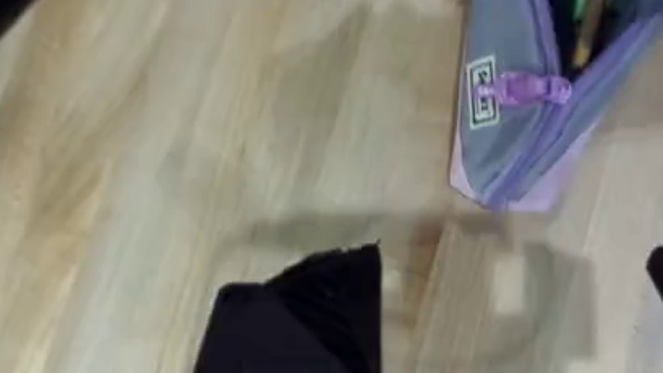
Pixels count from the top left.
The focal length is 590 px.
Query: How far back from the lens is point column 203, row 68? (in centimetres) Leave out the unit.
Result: 42.3
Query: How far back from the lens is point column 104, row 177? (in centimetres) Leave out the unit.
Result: 42.1
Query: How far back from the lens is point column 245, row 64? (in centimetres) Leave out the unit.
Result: 42.0
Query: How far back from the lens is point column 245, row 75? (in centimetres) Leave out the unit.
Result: 41.9
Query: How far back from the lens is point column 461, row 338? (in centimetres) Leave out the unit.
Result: 37.9
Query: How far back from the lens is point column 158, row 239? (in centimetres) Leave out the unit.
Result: 41.2
